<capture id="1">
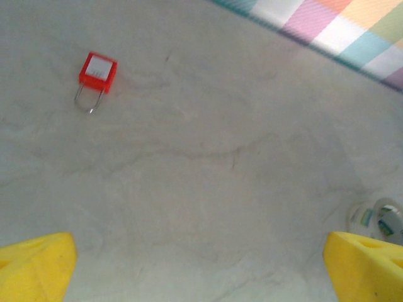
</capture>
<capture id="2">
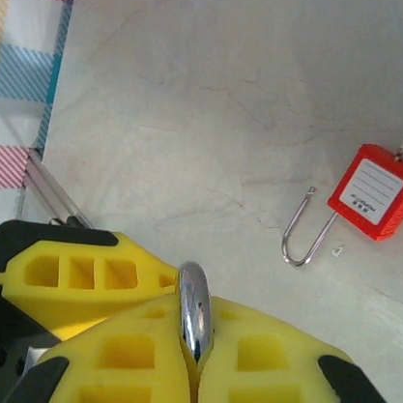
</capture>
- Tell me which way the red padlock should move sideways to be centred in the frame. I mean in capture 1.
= right
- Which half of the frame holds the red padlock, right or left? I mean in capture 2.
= right
